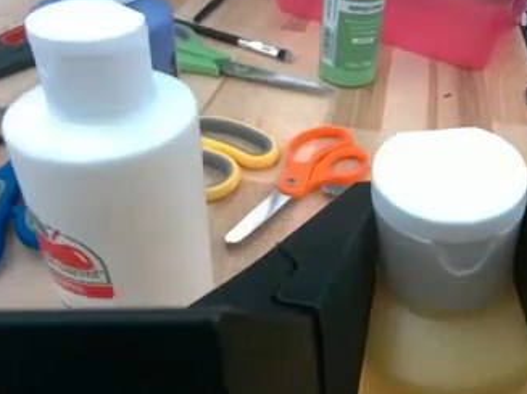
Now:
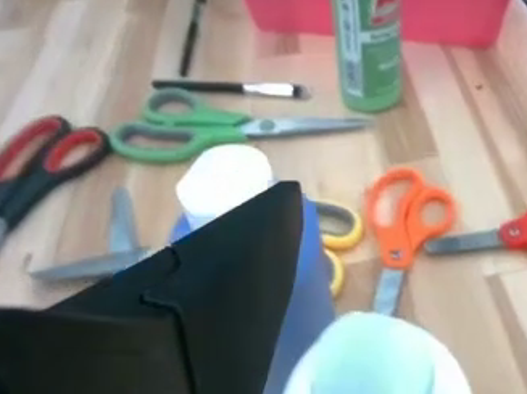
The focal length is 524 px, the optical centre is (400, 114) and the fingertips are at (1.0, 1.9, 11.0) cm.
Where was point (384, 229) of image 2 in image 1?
[294, 163]
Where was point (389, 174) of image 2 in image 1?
[324, 128]
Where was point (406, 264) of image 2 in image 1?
[297, 193]
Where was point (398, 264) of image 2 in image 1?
[289, 190]
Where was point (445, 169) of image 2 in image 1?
[378, 142]
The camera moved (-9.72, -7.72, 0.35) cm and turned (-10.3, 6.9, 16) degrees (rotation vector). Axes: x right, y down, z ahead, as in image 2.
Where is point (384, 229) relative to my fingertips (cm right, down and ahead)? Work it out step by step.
Match in image 1: (294, 163)
Lens distortion: small
Corrected for the turn = (294, 163) rotated by (10.3, -6.9, -16) degrees = (233, 107)
Disparity in x = 233 - 384 = -151 px
Pixels from centre = 233 - 400 = -167 px
Depth = (focal length * move right - pixels from centre * move ahead) / disparity = (524 * (-9.72) - (-167) * 0.35) / (-151) = (-5093.28 - (-58.45)) / (-151) = -5034.83 / (-151) = 33.3 cm
Right of the camera = (x - centre x) * depth / focal length = (384 - 400) * 33.3 / 524 = -1.0 cm
Down from the camera = (y - centre y) * depth / focal length = (229 - 114) * 33.3 / 524 = 7.3 cm
Offset = (right, down, depth) - fingertips = (-1.0, 7.3, 33.3) - (1.0, 1.9, 11.0) = (-2.0, 5.4, 22.3) cm
If I closed now, would that point be between the fingertips? no
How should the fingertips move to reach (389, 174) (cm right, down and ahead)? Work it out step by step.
Match in image 1: (324, 128)
Lens distortion: small
Corrected for the turn = (324, 128) rotated by (10.3, -6.9, -16) degrees = (252, 64)
Disparity in x = 252 - 389 = -137 px
Pixels from centre = 252 - 400 = -148 px
Depth = (focal length * move right - pixels from centre * move ahead) / disparity = (524 * (-9.72) - (-148) * 0.35) / (-137) = (-5093.28 - (-51.8)) / (-137) = -5041.48 / (-137) = 36.8 cm
Right of the camera = (x - centre x) * depth / focal length = (389 - 400) * 36.8 / 524 = -0.8 cm
Down from the camera = (y - centre y) * depth / focal length = (174 - 114) * 36.8 / 524 = 4.2 cm
Offset = (right, down, depth) - fingertips = (-0.8, 4.2, 36.8) - (1.0, 1.9, 11.0) = (-1.8, 2.3, 25.8) cm
If I closed now, would that point be between the fingertips? no
